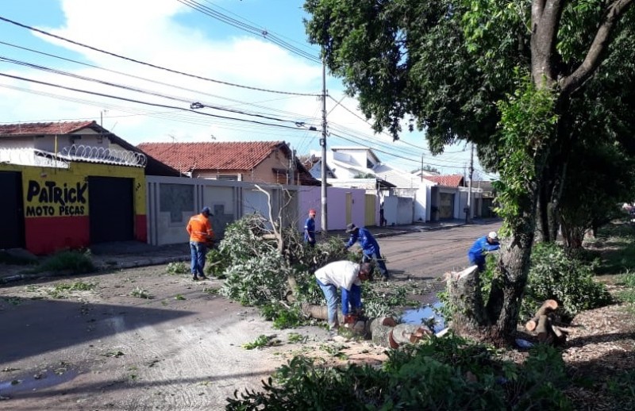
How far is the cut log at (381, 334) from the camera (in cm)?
682.0
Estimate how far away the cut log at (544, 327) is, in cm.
675.4
